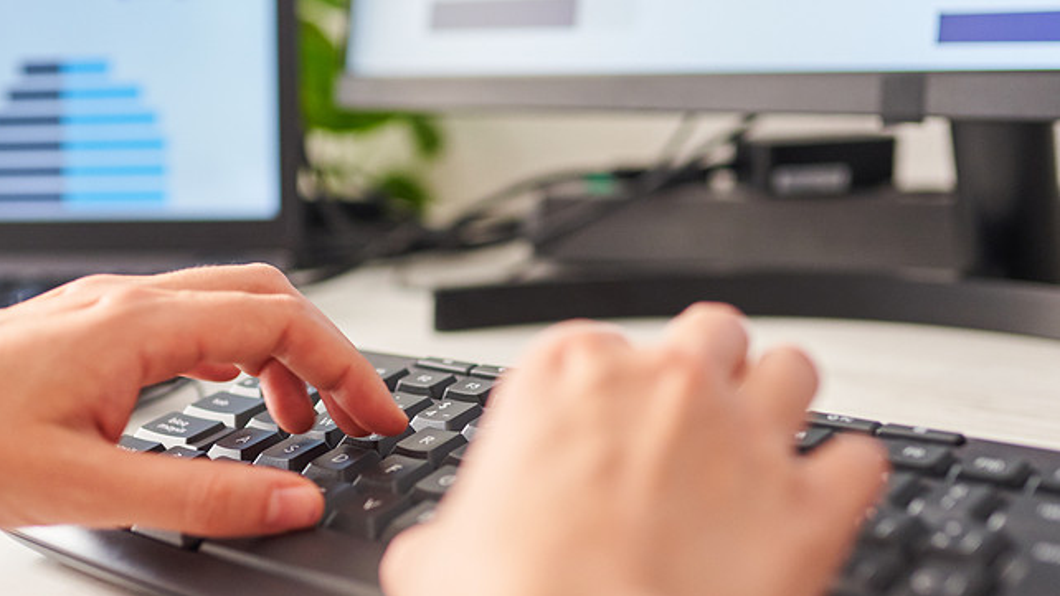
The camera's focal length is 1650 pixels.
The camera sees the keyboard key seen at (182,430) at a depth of 41.2 cm.
